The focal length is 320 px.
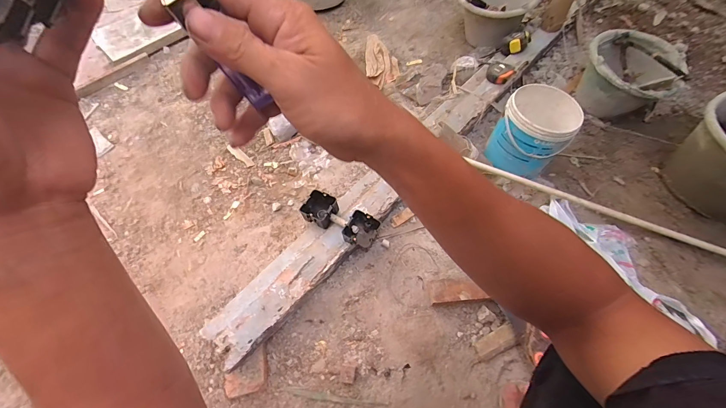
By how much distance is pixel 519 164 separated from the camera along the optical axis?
0.832 m

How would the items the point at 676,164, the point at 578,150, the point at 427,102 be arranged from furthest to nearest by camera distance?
the point at 427,102
the point at 578,150
the point at 676,164

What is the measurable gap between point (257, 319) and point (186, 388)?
42.7 centimetres

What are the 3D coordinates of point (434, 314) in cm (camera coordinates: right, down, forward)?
(15.3, 23.7, 68.6)

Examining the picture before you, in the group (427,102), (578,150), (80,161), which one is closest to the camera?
(80,161)

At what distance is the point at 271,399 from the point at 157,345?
1.717 ft

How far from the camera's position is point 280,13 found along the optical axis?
0.587ft

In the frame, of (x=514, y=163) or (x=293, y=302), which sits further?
(x=514, y=163)

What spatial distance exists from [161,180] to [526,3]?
125.3 centimetres

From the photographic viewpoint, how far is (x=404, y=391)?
25.03 inches

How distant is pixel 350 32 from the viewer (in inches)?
49.80

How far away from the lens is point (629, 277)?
2.182 feet

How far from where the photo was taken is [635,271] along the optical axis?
2.286ft

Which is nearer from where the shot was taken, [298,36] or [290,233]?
[298,36]

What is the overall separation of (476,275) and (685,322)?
67.3cm

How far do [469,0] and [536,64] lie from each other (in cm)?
30.9

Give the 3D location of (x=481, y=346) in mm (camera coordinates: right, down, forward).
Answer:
(243, 292, 658)

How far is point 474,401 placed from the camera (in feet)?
2.069

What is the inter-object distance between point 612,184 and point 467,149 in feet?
1.280

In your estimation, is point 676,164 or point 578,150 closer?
point 676,164

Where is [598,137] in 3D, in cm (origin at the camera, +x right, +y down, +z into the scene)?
(68.7, -19.6, 93.6)

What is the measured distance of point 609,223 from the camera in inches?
30.17

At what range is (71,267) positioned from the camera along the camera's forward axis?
16.7 cm
